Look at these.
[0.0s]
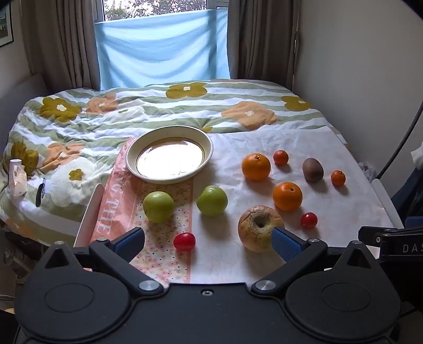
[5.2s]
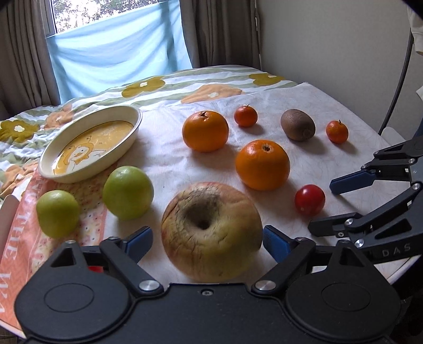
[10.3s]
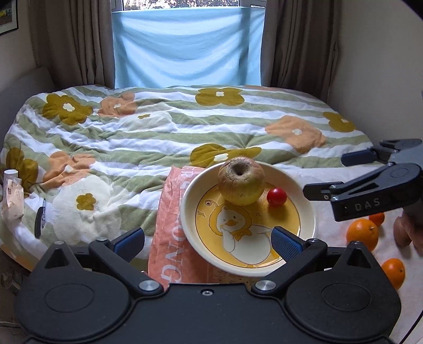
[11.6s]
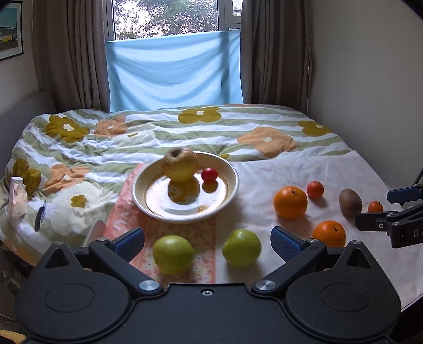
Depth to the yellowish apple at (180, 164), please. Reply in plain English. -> Close to 0.363 meters.
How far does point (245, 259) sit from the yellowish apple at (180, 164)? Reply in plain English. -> That's roughly 0.208 meters.
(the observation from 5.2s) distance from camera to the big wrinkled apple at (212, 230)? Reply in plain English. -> Estimated at 0.115 meters.
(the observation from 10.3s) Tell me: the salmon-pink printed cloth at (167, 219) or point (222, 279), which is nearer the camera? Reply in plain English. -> Should be point (222, 279).
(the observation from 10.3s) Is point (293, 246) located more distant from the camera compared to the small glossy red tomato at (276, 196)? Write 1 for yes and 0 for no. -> 0
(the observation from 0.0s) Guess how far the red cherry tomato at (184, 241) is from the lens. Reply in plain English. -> About 0.297 meters.
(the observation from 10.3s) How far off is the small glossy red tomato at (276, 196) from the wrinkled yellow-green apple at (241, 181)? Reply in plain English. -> Close to 0.069 meters.
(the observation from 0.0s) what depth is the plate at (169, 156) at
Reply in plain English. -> About 0.456 meters.
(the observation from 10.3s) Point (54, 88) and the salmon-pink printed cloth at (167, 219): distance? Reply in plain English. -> 1.529 meters
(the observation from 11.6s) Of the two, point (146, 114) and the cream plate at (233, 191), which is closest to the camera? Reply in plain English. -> That would be the cream plate at (233, 191).
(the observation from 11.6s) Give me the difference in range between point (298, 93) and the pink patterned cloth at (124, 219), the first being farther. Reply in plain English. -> Looks like 1.051 meters.
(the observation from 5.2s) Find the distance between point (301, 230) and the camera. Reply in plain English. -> It's roughly 0.169 meters from the lens.
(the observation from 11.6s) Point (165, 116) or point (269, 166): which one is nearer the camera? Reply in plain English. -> point (269, 166)
